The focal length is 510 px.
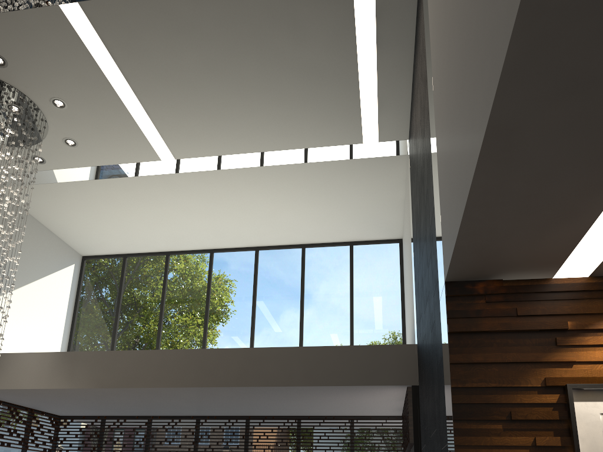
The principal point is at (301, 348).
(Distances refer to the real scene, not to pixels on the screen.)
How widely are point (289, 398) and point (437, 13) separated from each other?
4.73 meters

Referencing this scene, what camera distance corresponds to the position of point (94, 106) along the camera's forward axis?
6.06 metres

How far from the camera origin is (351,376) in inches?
237

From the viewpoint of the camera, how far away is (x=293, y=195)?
774 centimetres

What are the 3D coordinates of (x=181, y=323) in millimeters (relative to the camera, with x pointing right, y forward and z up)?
(-2177, 9180, 444)

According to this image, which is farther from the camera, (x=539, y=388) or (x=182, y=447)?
(x=182, y=447)

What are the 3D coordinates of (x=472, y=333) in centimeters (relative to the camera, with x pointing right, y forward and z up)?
(100, 298, 9)

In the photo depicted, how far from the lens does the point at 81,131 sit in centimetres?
649

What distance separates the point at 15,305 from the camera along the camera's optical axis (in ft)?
26.5

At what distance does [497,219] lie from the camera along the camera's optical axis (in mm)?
2394

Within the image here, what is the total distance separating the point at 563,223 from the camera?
95.0 inches

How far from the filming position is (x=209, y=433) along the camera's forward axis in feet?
27.9

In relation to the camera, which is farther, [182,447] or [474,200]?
[182,447]

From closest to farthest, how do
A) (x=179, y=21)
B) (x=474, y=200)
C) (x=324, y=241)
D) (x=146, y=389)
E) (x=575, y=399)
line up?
(x=474, y=200)
(x=575, y=399)
(x=179, y=21)
(x=146, y=389)
(x=324, y=241)

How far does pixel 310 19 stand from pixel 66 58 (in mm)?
2629

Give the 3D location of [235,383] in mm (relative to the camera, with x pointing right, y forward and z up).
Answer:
(-806, 6234, -436)

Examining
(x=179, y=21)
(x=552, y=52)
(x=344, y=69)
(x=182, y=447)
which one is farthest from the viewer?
(x=182, y=447)

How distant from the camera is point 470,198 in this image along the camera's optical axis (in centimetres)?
223

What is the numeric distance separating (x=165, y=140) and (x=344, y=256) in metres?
3.69

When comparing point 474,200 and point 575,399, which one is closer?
point 474,200

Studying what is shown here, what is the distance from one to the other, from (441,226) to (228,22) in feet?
11.0

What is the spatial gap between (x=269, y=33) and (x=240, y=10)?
36 cm

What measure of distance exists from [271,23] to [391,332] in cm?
494
